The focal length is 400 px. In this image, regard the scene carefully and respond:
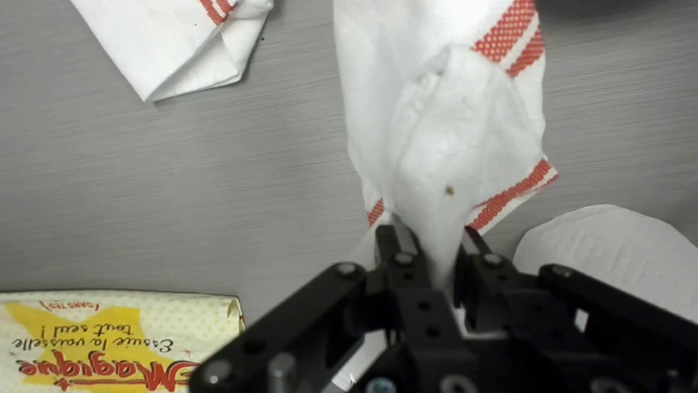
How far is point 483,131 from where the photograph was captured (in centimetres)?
13.8

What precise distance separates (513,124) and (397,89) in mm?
43

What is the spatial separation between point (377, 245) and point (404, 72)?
64mm

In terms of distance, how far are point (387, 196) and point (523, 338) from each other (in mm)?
78

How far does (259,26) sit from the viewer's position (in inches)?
14.17

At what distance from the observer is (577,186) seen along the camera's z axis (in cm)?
40.5

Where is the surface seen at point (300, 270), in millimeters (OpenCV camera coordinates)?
(-62, 91, 504)

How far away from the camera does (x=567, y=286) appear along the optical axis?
0.387 feet

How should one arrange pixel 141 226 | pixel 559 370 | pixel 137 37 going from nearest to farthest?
pixel 559 370 < pixel 137 37 < pixel 141 226

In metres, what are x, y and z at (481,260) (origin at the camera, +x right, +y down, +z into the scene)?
(0.044, 0.021, 0.135)

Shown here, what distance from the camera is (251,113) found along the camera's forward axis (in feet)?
1.343

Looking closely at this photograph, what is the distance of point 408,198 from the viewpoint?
0.145 metres

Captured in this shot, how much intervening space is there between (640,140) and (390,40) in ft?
1.133

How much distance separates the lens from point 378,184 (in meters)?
0.166

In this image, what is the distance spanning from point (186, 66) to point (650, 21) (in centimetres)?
40.6

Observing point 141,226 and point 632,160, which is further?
point 141,226

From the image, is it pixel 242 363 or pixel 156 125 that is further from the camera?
pixel 156 125

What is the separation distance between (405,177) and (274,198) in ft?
1.088

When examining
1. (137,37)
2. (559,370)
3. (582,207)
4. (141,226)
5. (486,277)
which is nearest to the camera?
(559,370)

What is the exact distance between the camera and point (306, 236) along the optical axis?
47.7 cm

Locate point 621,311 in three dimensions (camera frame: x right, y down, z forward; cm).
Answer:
(7.2, 3.0, 10.6)

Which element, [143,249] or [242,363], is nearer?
[242,363]

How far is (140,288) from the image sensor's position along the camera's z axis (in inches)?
21.88
